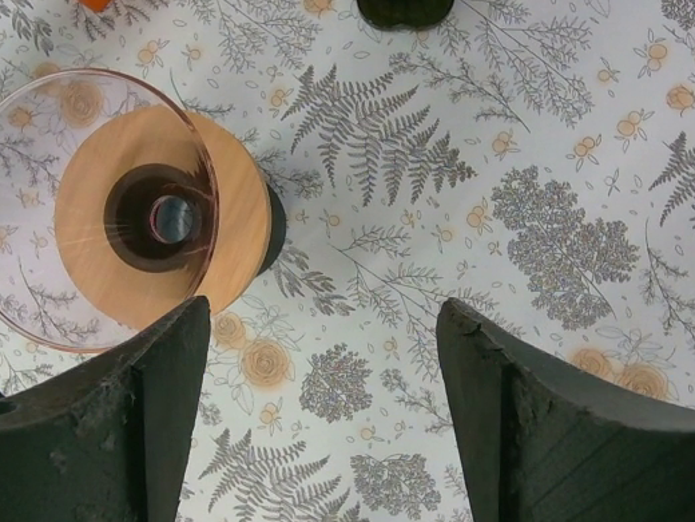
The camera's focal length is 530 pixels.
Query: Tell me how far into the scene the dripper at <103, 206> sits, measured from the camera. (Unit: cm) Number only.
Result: 27.2
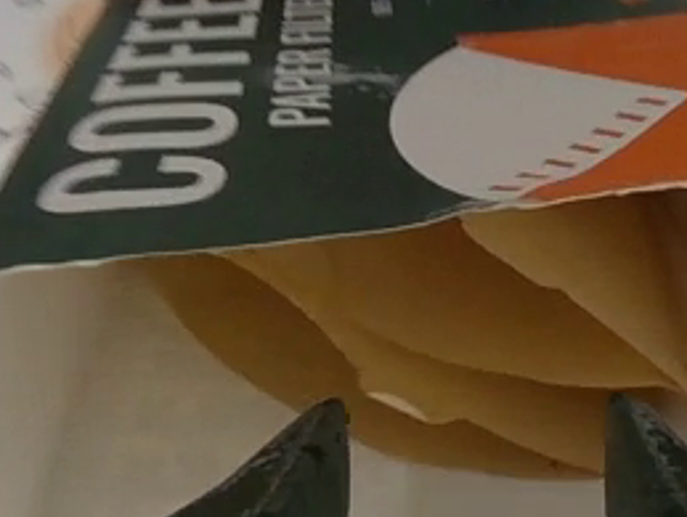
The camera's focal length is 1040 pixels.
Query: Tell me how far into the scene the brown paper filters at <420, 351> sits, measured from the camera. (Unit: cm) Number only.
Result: 18.1
